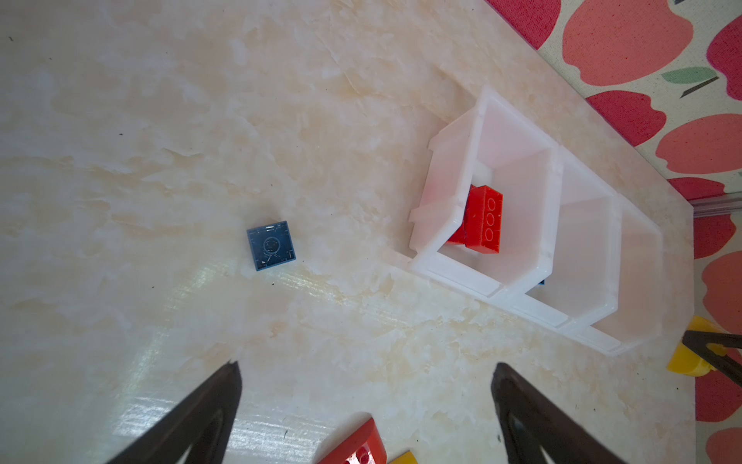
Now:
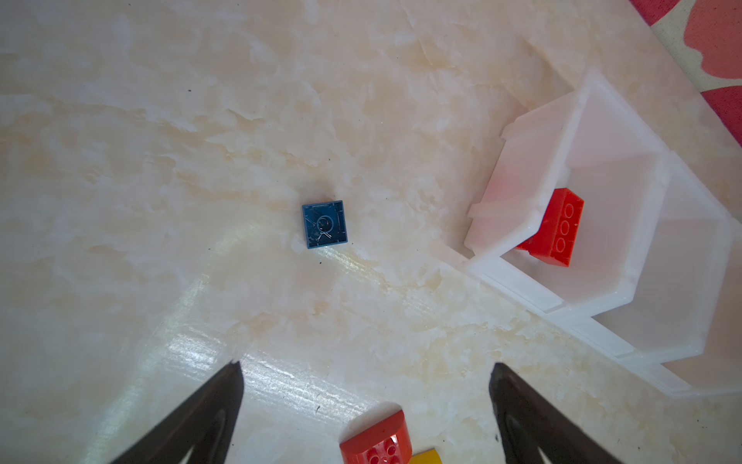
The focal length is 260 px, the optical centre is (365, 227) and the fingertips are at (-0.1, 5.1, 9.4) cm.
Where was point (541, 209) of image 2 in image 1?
[462, 204]
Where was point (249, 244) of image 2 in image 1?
[196, 277]
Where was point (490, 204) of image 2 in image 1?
[425, 207]
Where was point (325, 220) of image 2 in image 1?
[272, 242]
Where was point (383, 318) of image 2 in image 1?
[342, 328]
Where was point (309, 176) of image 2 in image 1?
[253, 203]
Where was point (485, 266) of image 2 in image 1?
[428, 263]
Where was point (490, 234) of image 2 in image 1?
[427, 233]
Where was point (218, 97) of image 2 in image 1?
[152, 138]
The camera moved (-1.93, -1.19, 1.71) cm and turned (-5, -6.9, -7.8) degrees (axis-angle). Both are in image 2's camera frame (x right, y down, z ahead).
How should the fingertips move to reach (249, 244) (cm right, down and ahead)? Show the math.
Same point in image 1: (196, 277)
Lens distortion: small
Without the rotation = (196, 277) rotated by (5, 6.9, 7.8) degrees = (235, 232)
Parallax in x = 235 - 249 = -14 px
Pixels from centre = 235 - 365 = -130 px
Depth = (focal length · move right - pixels from centre · move ahead) / parallax = (260 · (-1.93) - (-130) · 1.71) / (-14) = (-501.8 - (-222.3)) / (-14) = -279.5 / (-14) = 20.0 cm
Right of the camera = (x - centre x) · depth / focal length = (249 - 365) · 20.0 / 260 = -8.9 cm
Down from the camera = (y - centre y) · depth / focal length = (244 - 227) · 20.0 / 260 = 1.3 cm
From the fingertips = (right, down, depth) - fingertips = (-8.9, 1.3, 20.0) - (-0.1, 5.1, 9.4) = (-8.8, -3.8, 10.6) cm
Is that point where the fingertips would close? no
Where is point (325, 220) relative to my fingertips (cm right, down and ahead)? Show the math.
Same point in image 1: (272, 242)
Lens distortion: small
Without the rotation = (272, 242) rotated by (5, 6.9, 7.8) degrees = (306, 209)
Parallax in x = 306 - 325 = -19 px
Pixels from centre = 306 - 365 = -59 px
Depth = (focal length · move right - pixels from centre · move ahead) / parallax = (260 · (-1.93) - (-59) · 1.71) / (-19) = (-501.8 - (-100.89)) / (-19) = -400.91 / (-19) = 21.1 cm
Right of the camera = (x - centre x) · depth / focal length = (325 - 365) · 21.1 / 260 = -3.2 cm
Down from the camera = (y - centre y) · depth / focal length = (220 - 227) · 21.1 / 260 = -0.6 cm
From the fingertips = (right, down, depth) - fingertips = (-3.2, -0.6, 21.1) - (-0.1, 5.1, 9.4) = (-3.1, -5.7, 11.7) cm
Is that point where the fingertips would close? no
